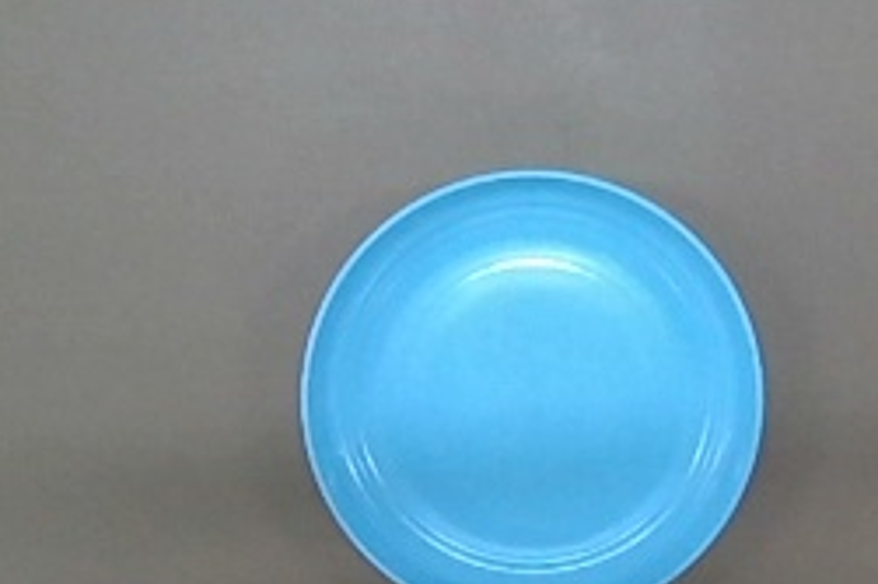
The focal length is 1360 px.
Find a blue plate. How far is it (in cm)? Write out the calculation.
Pixel: (533, 365)
Edges: (302, 398), (760, 398)
Apparent size = 760 − 302 = 458 px
Actual size ≈ 19.7 cm
Distance = focal length × actual size / apparent size = 1360 × 19.7 / 458 = 58.5 cm
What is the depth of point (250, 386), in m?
0.60
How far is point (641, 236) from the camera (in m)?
0.58
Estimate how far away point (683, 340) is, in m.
0.59
